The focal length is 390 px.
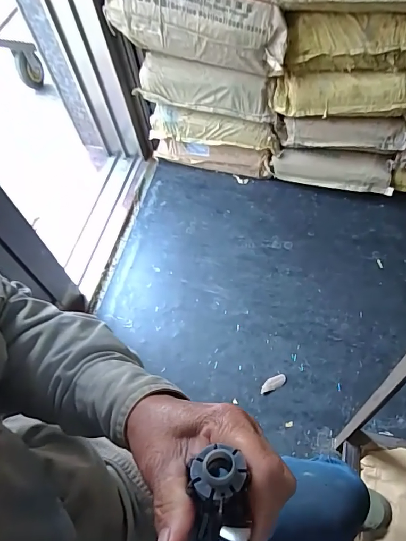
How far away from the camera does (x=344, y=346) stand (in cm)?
106.2

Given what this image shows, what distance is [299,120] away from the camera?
1.26 metres

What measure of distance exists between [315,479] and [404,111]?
111.0cm

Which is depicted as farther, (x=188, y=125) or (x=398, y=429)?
(x=188, y=125)

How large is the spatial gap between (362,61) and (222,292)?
2.416 ft

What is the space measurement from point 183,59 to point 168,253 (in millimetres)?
538

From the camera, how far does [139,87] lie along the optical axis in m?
1.34

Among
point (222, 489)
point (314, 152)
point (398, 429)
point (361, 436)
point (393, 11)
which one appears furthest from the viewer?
point (314, 152)

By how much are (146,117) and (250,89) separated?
346 mm

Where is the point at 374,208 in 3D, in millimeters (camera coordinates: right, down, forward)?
(619, -201, 1326)

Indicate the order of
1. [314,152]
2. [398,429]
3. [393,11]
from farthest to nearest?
[314,152] > [393,11] > [398,429]

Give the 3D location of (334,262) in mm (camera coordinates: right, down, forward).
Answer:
(447, -13, 1227)

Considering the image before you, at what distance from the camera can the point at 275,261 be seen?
49.75 inches

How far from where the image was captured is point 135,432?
0.750 feet

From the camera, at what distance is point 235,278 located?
1241 mm

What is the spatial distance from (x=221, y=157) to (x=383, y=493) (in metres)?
1.17

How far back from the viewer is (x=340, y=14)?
1063mm

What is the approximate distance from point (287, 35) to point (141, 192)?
0.65m

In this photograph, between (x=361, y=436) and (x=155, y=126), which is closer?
(x=361, y=436)

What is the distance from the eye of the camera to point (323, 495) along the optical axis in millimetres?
393

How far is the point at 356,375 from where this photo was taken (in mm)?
997

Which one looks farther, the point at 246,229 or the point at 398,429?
the point at 246,229

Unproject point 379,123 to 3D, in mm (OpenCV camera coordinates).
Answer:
(551, -420, 1188)
